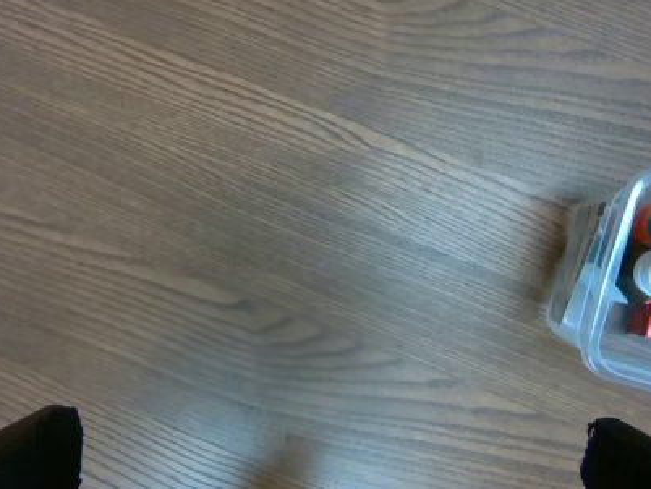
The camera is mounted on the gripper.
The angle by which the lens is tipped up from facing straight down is 2 deg.
